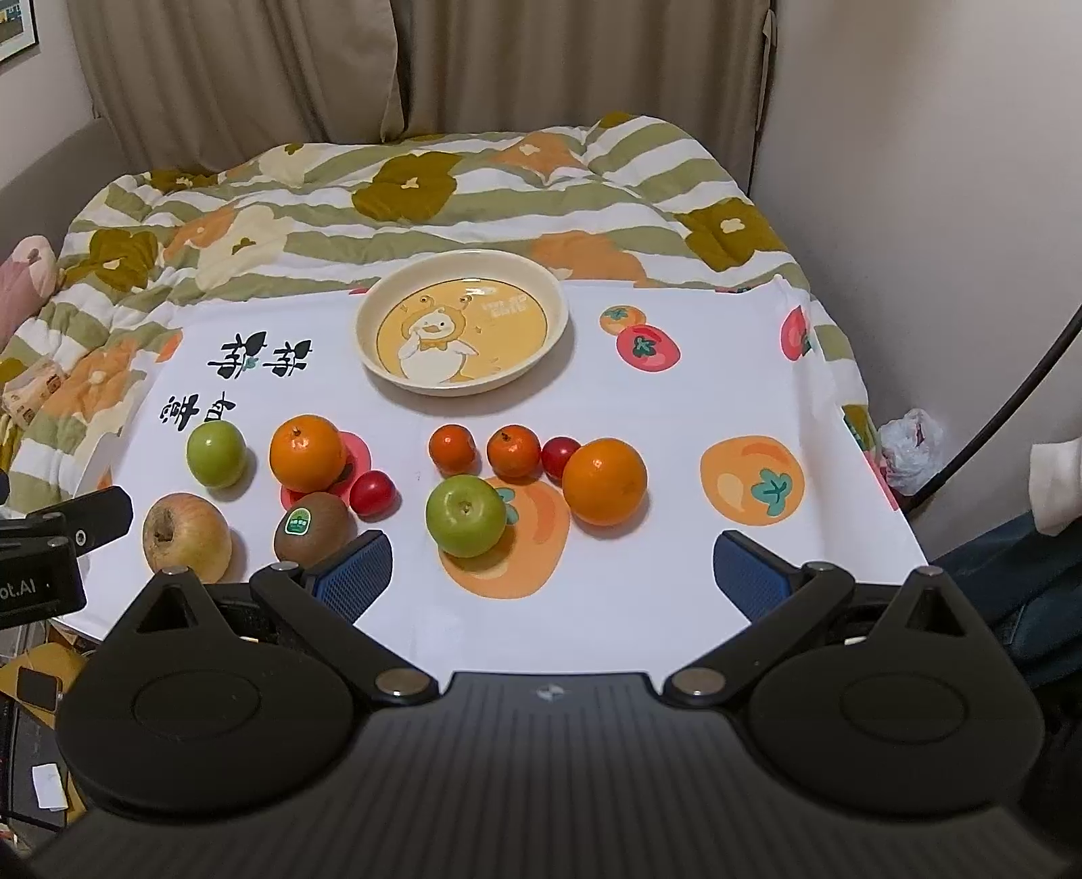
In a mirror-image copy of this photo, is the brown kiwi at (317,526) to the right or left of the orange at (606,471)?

Right.

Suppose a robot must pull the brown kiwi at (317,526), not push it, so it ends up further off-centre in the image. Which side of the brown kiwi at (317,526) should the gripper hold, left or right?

Left.

